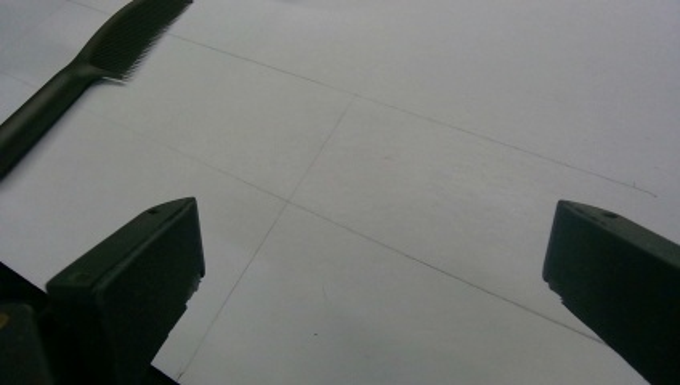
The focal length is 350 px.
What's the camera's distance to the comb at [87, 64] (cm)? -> The comb at [87, 64] lies at roughly 26.7 cm from the camera.
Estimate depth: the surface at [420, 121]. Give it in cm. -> In camera coordinates, the surface at [420, 121] has a depth of 23.3 cm.
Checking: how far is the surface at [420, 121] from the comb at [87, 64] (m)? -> Taking depth into account, the surface at [420, 121] and the comb at [87, 64] are 0.257 m apart.
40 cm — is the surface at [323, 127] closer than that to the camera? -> yes
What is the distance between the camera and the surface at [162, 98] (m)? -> The distance from the camera to the surface at [162, 98] is 0.260 m.
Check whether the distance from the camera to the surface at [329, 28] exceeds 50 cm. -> no
